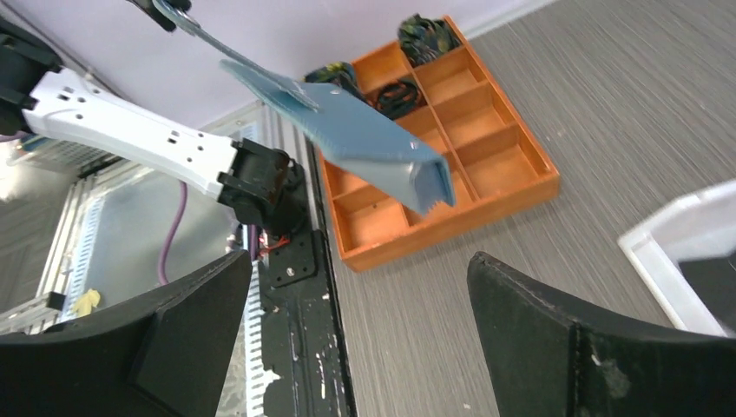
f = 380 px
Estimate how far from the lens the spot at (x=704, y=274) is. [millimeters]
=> 344 millimeters
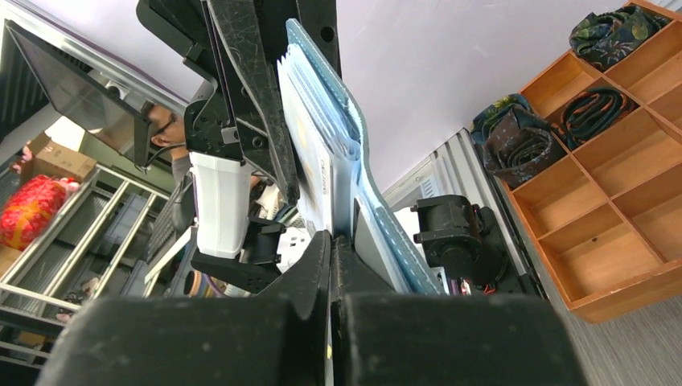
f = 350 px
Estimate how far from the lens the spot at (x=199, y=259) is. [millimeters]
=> 437 millimeters
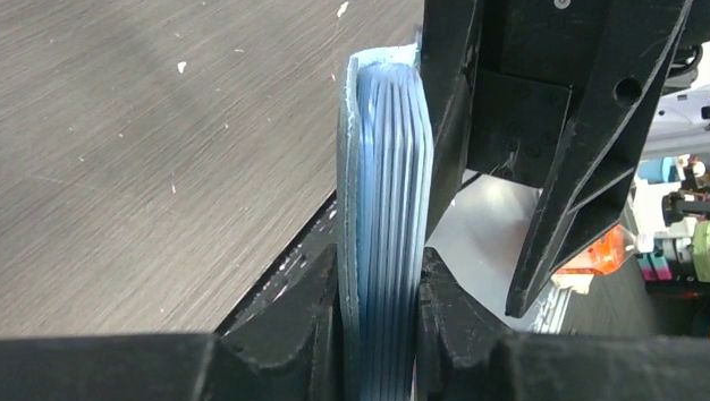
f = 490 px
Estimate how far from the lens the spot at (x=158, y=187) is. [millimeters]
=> 404 millimeters
